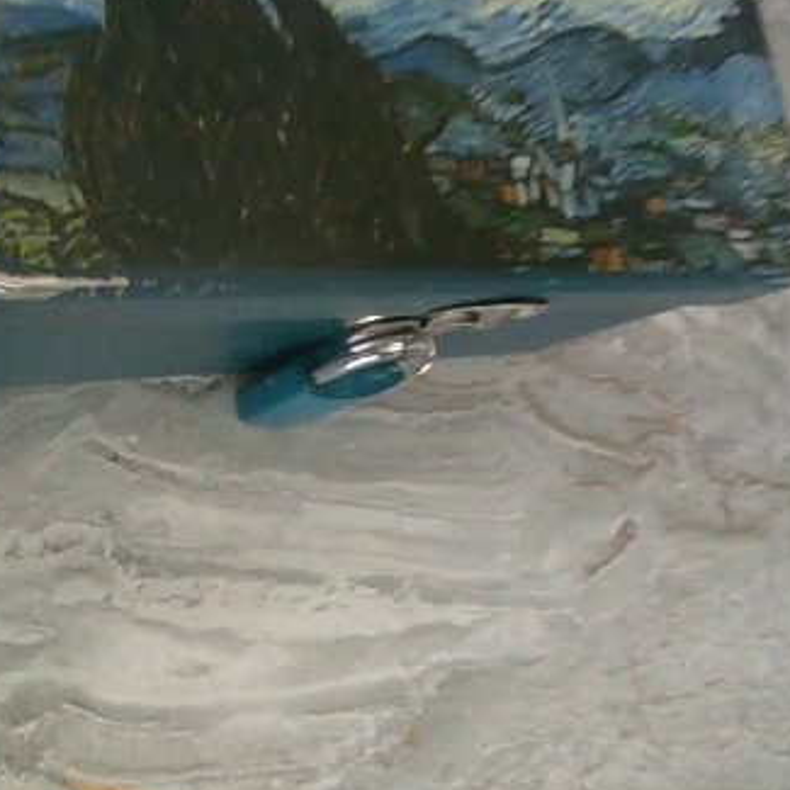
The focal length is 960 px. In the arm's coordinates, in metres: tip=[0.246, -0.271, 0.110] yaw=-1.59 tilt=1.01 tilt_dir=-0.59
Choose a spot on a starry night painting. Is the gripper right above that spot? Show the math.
Starry night painting: at (239, 8)
Going straight down, the gripper lands at: (55, 678)
Error right in the image ≈ -0.016 m, ignoring height (the point only appears right of the landing spot because of the viewpoint)
Error up in the image ≈ 0.081 m
Image right, in the arm's axes = (cos(yaw), sin(yaw)) = (cos(-1.59), sin(-1.59)) = (-0.019, -1.000)
Image up, in the arm's axes = (-sin(yaw), cos(yaw)) = (1.000, -0.019)
Move = error right · image right + error up · image up = -0.016 · (-0.019, -1.000) + 0.081 · (1.000, -0.019) = (0.081, 0.014) m
Goal = tip + move = (0.246, -0.271) + (0.081, 0.014) = (0.327, -0.257) m
Length of the move = √(0.081² + 0.014²) = 0.082 m
Lined up (within 0.02 m)? 0.082 ≥ 0.02, so no
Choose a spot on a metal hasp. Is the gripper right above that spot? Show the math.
Metal hasp: at (380, 353)
Going straight down, the gripper lands at: (55, 678)
Error right in the image ≈ 0.034 m
Error up in the image ≈ 0.054 m
Image right, in the arm's axes = (cos(yaw), sin(yaw)) = (cos(-1.59), sin(-1.59)) = (-0.019, -1.000)
Image up, in the arm's axes = (-sin(yaw), cos(yaw)) = (1.000, -0.019)
Move = error right · image right + error up · image up = 0.034 · (-0.019, -1.000) + 0.054 · (1.000, -0.019) = (0.053, -0.035) m
Goal = tip + move = (0.246, -0.271) + (0.053, -0.035) = (0.299, -0.306) m
Length of the move = √(0.053² + (-0.035)²) = 0.064 m
Lined up (within 0.02 m)? 0.064 ≥ 0.02, so no
